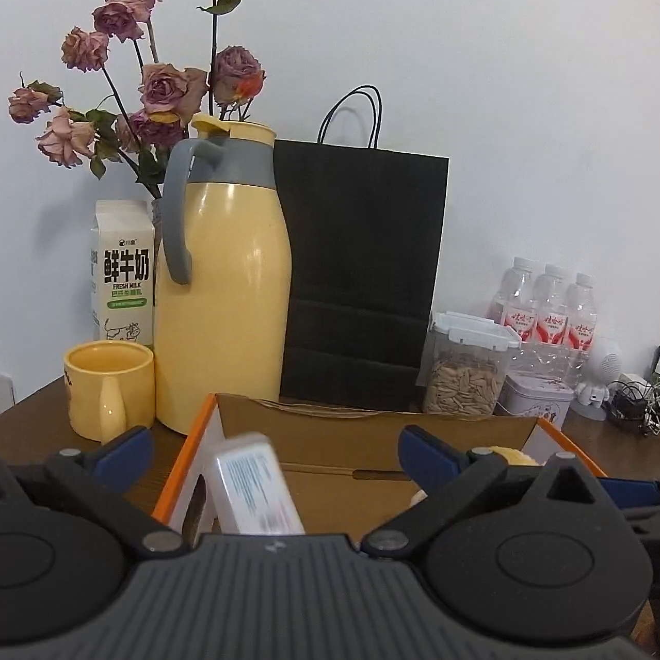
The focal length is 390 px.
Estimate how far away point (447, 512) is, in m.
0.07
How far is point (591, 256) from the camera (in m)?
0.48
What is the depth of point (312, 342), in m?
0.49
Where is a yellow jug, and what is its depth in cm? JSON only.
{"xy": [223, 278], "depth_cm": 33.6}
